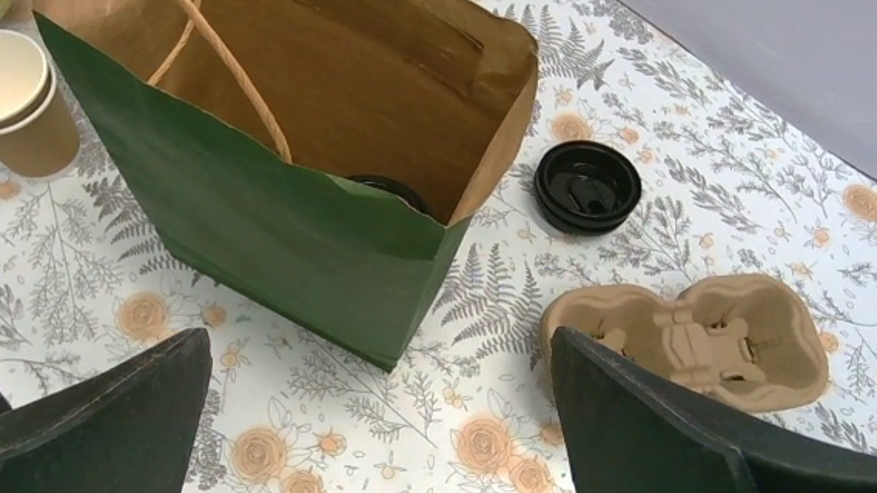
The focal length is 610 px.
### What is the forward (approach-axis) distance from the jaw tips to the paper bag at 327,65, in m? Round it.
0.25

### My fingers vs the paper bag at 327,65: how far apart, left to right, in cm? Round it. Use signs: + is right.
-3

